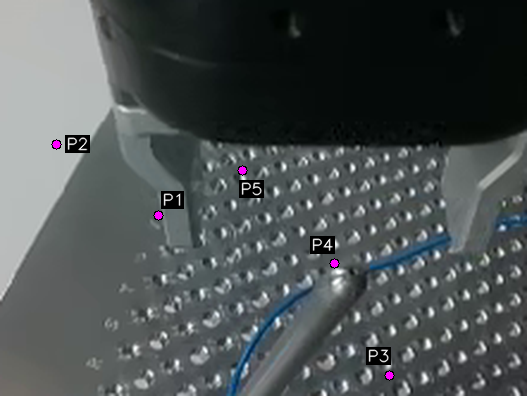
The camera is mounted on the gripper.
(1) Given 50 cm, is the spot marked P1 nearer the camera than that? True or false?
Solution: true
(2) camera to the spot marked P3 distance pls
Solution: Seen from the camera, the spot marked P3 lies at a depth of 36.0 cm.
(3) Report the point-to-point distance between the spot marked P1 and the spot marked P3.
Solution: From the spot marked P1 to the spot marked P3 it is 14.2 cm.
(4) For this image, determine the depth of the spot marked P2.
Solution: The spot marked P2 has a depth from the camera of 38.7 cm.
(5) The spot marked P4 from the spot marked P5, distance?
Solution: The spot marked P4 and the spot marked P5 are 7.4 cm apart.
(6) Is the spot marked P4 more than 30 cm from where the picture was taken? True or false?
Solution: true
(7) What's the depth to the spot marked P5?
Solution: The spot marked P5 is at a depth of 40.9 cm.
